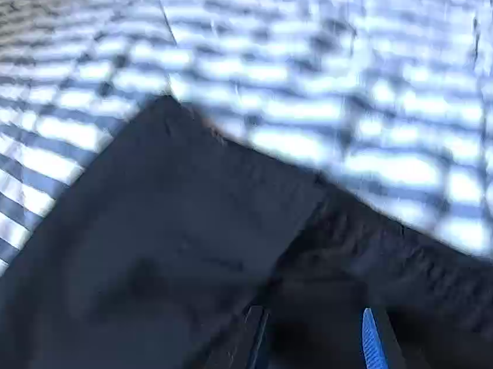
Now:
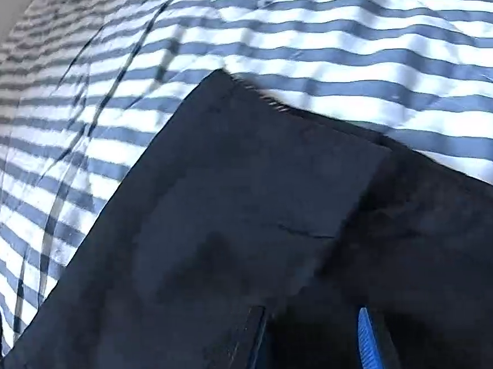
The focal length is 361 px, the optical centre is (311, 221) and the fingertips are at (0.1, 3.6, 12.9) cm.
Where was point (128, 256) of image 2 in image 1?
[58, 275]
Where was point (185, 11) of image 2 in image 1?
[137, 25]
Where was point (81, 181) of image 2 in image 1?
[14, 191]
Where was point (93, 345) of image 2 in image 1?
[19, 364]
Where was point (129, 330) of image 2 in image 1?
[56, 351]
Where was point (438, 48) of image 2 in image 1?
[383, 91]
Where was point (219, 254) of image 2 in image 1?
[151, 280]
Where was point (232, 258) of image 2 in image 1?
[164, 285]
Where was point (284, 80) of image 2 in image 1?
[227, 111]
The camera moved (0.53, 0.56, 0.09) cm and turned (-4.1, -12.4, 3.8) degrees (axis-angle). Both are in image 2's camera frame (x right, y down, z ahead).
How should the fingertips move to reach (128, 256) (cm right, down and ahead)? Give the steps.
Same point in image 1: (58, 275)
Lens distortion: too large to triangulate
Depth: about 16.5 cm
Right of the camera: about -9.2 cm
Down from the camera: about 1.7 cm
From the fingertips = (right, down, depth) - fingertips = (-9.2, 1.7, 16.5) - (0.1, 3.6, 12.9) = (-9.3, -1.9, 3.6) cm
Is that point where the fingertips would close? no
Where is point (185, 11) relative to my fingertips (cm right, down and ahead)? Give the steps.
Same point in image 1: (137, 25)
Lens distortion: too large to triangulate
Depth: about 23.9 cm
Right of the camera: about -10.1 cm
Down from the camera: about -16.7 cm
From the fingertips = (right, down, depth) - fingertips = (-10.1, -16.7, 23.9) - (0.1, 3.6, 12.9) = (-10.2, -20.3, 11.0) cm
Is that point where the fingertips would close? no
